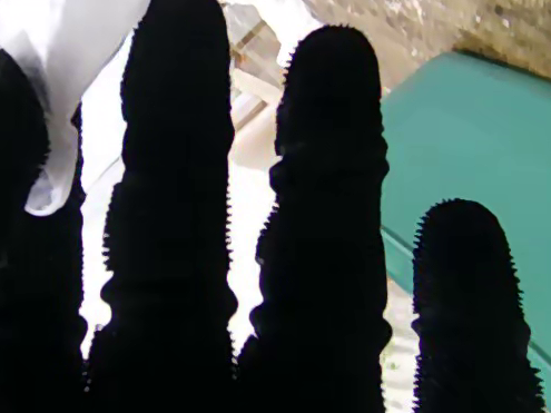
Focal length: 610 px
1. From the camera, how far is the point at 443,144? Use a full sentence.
The point at 443,144 appears at a camera distance of 42.4 cm.
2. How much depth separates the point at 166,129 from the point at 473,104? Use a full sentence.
How much farther the point at 473,104 is than the point at 166,129 from the camera: 33.0 cm.
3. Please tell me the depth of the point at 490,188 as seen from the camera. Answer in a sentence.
The camera's distance to the point at 490,188 comes out to 39.4 cm.
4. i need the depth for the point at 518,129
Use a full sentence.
From the viewpoint of this photo, the point at 518,129 is 40.7 cm away.
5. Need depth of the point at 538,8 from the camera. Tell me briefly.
The point at 538,8 sits 36.7 cm from the camera.
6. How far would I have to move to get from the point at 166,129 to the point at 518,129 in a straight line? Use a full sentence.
As the crow flies, the point at 166,129 to the point at 518,129 is 34.5 cm.
